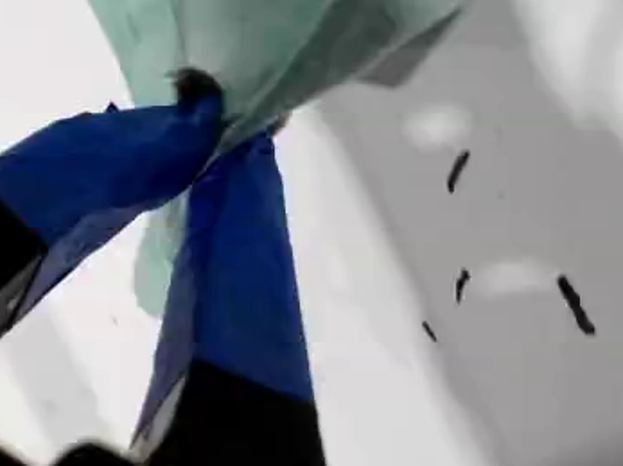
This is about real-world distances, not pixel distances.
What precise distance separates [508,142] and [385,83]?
0.033 m

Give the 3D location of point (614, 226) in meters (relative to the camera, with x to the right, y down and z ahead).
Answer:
(0.071, -0.002, 0.220)

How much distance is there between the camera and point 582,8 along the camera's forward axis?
196 mm

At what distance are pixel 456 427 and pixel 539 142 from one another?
9.5 centimetres

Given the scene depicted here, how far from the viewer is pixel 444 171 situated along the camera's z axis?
0.748 ft

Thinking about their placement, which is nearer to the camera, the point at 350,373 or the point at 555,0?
the point at 555,0

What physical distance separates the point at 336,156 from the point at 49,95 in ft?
0.301

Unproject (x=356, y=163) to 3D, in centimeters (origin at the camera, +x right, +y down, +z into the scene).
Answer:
(1.2, -1.8, 23.5)

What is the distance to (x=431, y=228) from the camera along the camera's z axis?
0.238 m

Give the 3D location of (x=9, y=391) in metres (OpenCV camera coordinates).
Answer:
(-0.118, 0.063, 0.340)

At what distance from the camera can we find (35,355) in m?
0.323

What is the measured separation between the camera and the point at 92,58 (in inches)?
9.71

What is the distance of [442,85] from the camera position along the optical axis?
21.6 centimetres

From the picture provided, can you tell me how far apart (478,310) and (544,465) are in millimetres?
52

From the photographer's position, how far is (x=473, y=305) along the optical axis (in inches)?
9.68

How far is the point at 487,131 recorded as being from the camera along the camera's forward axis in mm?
219

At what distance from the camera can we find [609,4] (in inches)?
7.66

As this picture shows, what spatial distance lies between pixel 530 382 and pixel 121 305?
13.0 cm

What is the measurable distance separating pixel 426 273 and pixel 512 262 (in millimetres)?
23
